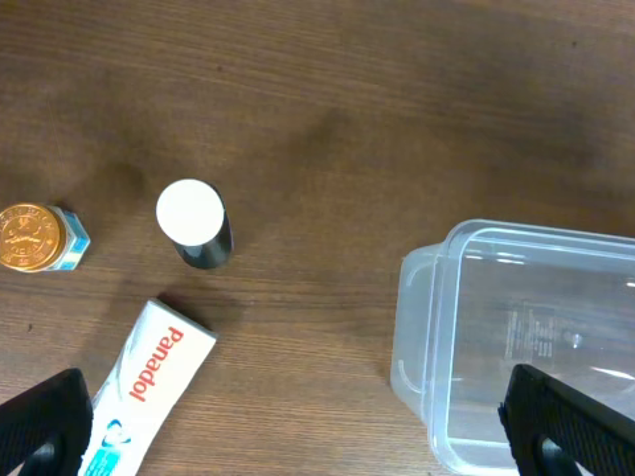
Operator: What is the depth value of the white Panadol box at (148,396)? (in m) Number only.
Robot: 0.258
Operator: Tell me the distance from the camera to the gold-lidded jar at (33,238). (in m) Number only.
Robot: 0.237
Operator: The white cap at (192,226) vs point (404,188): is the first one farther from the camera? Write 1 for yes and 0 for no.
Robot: 0
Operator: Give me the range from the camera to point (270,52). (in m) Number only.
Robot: 0.324
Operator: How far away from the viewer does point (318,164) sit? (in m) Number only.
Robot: 0.322
